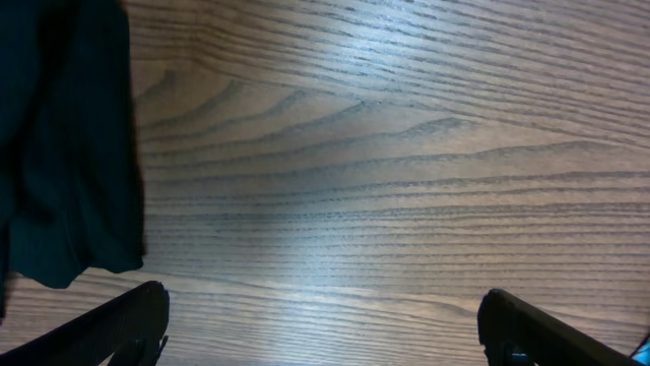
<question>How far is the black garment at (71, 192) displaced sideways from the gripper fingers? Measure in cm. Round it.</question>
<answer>Left 12 cm</answer>
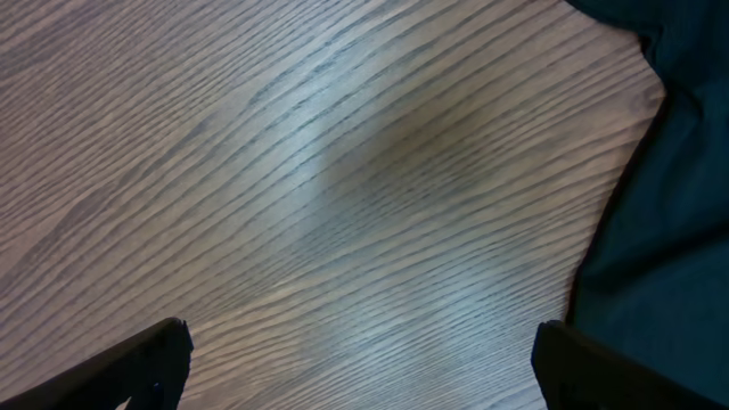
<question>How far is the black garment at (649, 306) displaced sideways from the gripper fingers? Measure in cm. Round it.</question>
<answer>Right 20 cm</answer>
